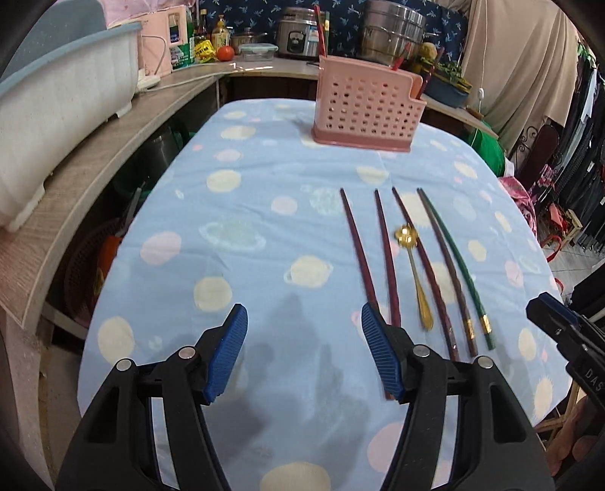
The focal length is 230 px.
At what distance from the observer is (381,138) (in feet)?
1.15

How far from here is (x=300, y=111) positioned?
44.0cm

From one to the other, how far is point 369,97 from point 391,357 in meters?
0.35

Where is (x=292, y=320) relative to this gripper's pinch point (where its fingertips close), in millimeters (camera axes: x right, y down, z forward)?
(-9, 27, 51)

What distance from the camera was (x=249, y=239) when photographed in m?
0.23

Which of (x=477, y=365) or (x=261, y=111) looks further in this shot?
(x=261, y=111)

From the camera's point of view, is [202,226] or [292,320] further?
[202,226]

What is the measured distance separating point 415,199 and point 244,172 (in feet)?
0.77

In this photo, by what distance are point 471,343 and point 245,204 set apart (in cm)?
28.5

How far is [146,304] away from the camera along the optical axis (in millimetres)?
171

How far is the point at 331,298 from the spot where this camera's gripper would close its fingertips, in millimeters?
71

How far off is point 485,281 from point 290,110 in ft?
1.55

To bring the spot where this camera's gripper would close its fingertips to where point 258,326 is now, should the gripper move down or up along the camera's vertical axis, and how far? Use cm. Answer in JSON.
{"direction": "down", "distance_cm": 3.1}

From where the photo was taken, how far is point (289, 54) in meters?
0.72

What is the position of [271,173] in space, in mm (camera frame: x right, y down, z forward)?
(-42, -92, 291)

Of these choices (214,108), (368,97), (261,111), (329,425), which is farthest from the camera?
(214,108)

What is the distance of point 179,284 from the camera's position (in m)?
0.19

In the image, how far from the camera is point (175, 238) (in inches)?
8.55

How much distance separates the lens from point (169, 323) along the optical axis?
16.6 centimetres

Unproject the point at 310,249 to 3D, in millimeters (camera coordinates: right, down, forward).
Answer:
(7, 4, 226)

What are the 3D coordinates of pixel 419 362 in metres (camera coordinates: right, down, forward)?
(0.041, 0.042, 0.067)

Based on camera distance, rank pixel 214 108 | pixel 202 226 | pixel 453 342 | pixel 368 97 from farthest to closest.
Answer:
pixel 214 108
pixel 368 97
pixel 202 226
pixel 453 342

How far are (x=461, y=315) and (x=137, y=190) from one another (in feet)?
2.00

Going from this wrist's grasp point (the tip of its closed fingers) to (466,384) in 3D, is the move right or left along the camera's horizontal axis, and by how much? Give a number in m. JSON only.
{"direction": "right", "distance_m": 0.059}

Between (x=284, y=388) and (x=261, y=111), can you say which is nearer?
(x=284, y=388)

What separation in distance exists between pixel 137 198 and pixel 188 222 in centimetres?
32.3

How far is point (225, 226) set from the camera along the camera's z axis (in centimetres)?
23.3
